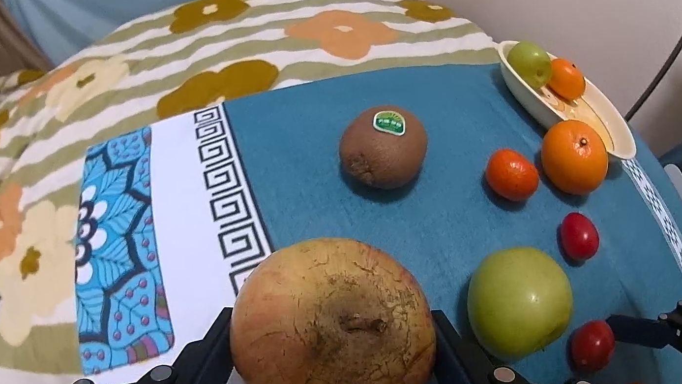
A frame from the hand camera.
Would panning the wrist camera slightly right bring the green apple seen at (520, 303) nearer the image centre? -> Yes.
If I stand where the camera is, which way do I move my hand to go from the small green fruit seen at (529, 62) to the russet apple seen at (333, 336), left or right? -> Left.
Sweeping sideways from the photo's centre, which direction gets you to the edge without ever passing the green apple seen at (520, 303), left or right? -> Left.
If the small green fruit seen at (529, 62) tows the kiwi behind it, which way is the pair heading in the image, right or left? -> Right.
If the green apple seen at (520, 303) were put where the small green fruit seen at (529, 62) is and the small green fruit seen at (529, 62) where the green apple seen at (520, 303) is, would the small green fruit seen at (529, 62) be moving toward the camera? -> Yes.
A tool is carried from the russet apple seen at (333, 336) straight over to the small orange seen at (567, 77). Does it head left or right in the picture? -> Right.
